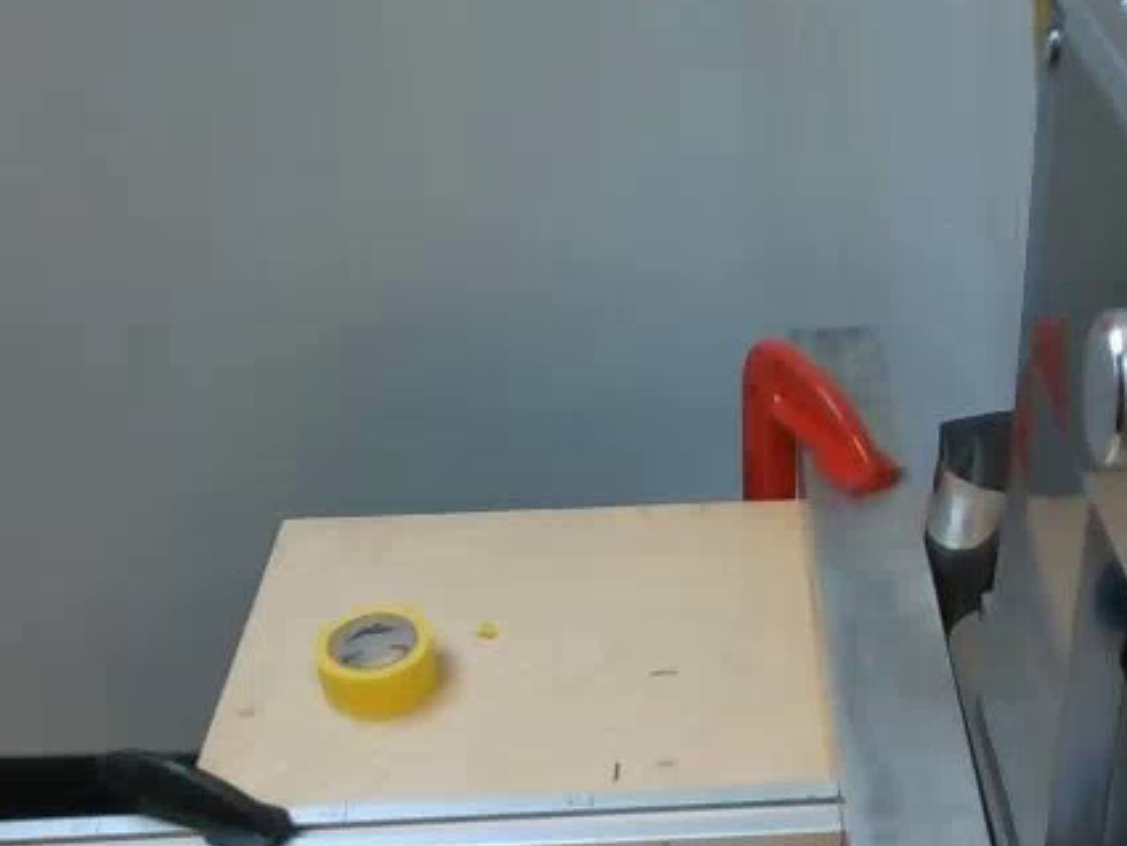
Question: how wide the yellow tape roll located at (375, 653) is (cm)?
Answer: 5.3 cm

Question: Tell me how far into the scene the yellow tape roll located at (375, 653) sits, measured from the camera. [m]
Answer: 0.734 m

